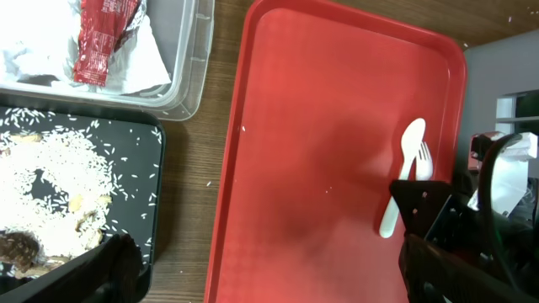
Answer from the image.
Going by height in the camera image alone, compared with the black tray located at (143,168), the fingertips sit lower.
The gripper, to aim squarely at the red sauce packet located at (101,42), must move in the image up.
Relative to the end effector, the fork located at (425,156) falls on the right.
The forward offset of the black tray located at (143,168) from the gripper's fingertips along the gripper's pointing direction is 17.9 cm.
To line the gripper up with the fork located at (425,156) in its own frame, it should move 20.2 cm right and 8.7 cm down.
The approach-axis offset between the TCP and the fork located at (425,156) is 24.4 cm.
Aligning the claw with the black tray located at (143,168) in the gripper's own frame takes 13.3 cm left and 7.0 cm down.
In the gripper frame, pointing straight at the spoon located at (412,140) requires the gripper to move down.
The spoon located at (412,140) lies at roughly 35.2 cm from the camera.
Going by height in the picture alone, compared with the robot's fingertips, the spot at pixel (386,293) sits lower.
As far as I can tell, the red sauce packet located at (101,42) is 25.1 cm from the camera.
